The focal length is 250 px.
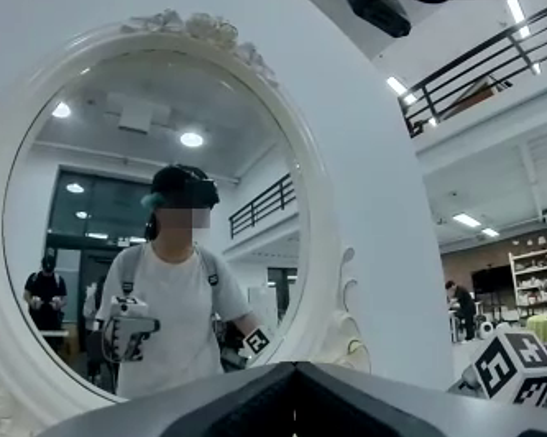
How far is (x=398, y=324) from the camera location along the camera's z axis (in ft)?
1.74

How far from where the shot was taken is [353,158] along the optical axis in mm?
607

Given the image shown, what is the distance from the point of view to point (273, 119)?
0.47 meters

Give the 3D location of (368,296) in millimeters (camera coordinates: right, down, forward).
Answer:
(199, 162, 480)

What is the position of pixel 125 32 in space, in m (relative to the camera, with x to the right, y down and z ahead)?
(-0.231, -0.294, 0.315)

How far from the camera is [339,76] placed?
72.0cm

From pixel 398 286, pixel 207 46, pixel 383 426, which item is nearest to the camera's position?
pixel 383 426

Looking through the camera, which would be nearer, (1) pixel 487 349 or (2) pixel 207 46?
(1) pixel 487 349

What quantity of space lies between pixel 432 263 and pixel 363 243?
0.49m

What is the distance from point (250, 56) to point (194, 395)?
514mm

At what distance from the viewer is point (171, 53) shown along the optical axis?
37.3 centimetres

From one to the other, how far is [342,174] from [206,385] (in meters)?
0.53

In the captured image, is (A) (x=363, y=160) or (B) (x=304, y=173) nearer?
(B) (x=304, y=173)

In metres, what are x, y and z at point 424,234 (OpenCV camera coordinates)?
(0.550, 0.050, 0.816)

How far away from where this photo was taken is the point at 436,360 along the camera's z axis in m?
0.64

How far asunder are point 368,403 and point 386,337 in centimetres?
52.3

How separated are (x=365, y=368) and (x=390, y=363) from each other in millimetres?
156

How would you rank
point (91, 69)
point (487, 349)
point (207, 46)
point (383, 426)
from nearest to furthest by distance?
1. point (383, 426)
2. point (487, 349)
3. point (91, 69)
4. point (207, 46)

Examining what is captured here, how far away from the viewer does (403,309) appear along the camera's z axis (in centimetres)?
56.8

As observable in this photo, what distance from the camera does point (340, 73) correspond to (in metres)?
0.74

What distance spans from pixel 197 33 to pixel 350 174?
0.43 meters

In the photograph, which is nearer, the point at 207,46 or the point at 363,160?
the point at 207,46

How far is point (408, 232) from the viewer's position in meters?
0.71
